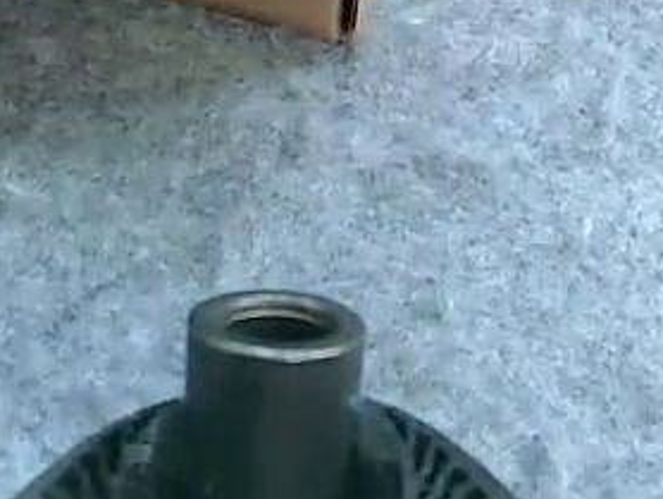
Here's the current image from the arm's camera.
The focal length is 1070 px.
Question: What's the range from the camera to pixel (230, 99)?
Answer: 200 millimetres

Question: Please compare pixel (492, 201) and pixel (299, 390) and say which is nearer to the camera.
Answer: Pixel (299, 390)

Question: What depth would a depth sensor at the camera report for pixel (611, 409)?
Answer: 177 millimetres

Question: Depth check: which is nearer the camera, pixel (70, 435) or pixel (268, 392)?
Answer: Pixel (268, 392)

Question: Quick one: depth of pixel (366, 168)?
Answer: 195 millimetres

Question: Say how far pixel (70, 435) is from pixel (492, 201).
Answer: 82 millimetres

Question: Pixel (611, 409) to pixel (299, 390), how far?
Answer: 85 millimetres

